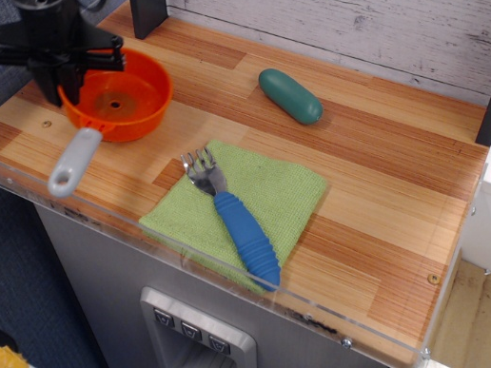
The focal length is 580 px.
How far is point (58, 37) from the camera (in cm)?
41.2
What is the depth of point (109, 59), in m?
0.440
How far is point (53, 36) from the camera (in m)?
0.411
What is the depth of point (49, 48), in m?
0.419
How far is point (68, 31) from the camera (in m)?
0.417
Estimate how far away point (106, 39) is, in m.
0.427
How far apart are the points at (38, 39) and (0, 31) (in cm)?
3.5
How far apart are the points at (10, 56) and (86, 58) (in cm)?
5.6
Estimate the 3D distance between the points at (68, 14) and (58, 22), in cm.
1.8
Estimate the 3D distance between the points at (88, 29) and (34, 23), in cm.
4.2
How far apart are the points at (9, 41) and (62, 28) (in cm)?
4.6
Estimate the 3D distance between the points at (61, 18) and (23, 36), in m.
0.044
